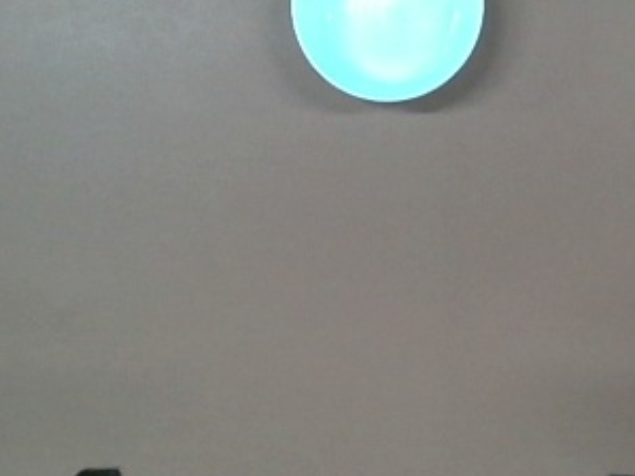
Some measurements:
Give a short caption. Turquoise bowl on a plain grey surface
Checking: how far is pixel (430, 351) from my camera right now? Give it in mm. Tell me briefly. I'd say 575 millimetres.
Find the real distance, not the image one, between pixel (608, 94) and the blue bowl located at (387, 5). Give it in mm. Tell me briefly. Looks like 159 millimetres.
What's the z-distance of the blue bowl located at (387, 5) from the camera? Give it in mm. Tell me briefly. Close to 537 millimetres.
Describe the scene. A round, bright turquoise bowl sits at the top edge of the view, partly cut off, on a plain grey-brown surface. The rest of the surface is bare, apart from a small dark shape at the bottom left edge that is probably part of the gripper.
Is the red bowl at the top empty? The bowl is turquoise, not red; it looks empty.
